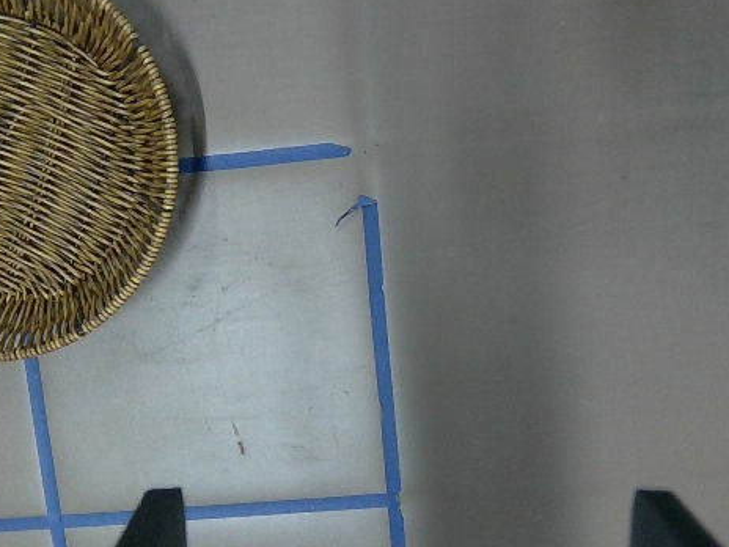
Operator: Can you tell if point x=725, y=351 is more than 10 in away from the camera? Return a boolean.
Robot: True
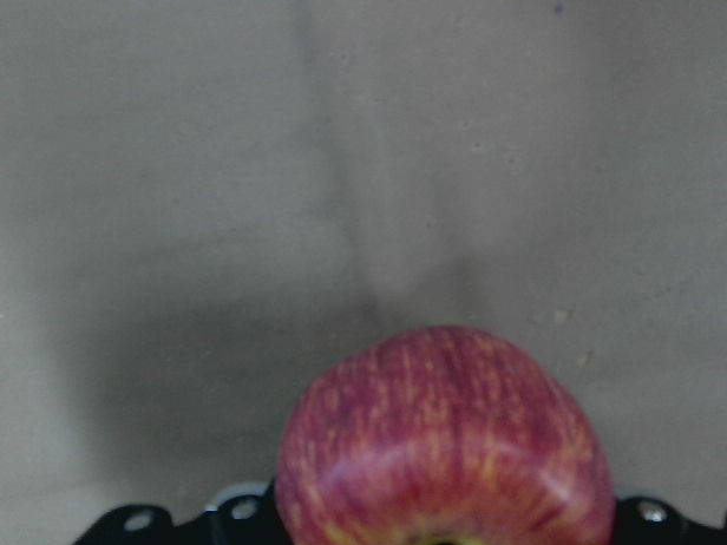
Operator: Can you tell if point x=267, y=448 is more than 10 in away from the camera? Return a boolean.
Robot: False
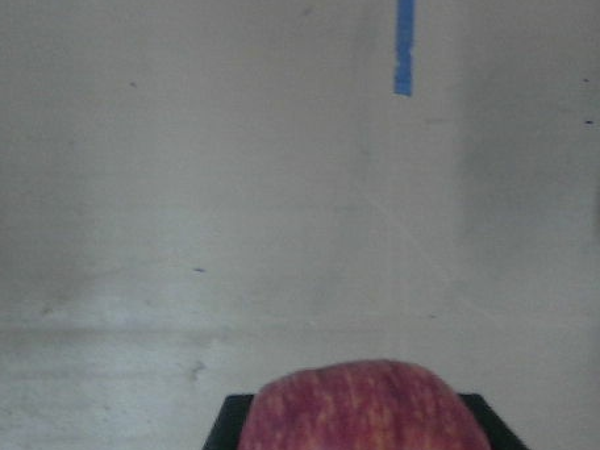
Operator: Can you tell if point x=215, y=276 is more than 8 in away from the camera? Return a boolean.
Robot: True
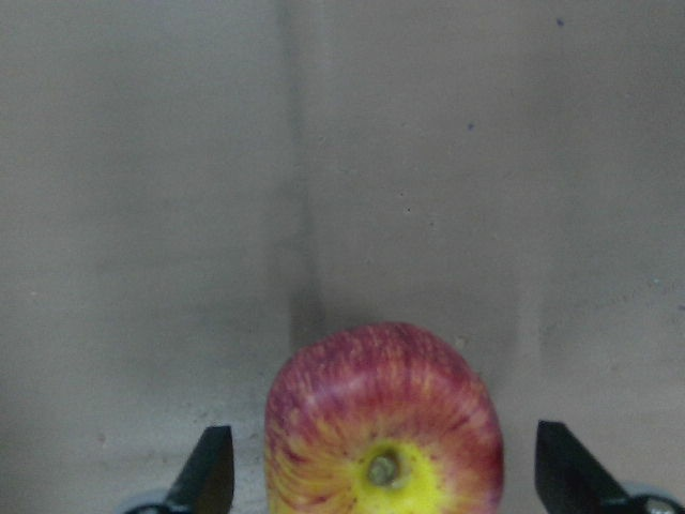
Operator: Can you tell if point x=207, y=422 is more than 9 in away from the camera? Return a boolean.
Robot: False
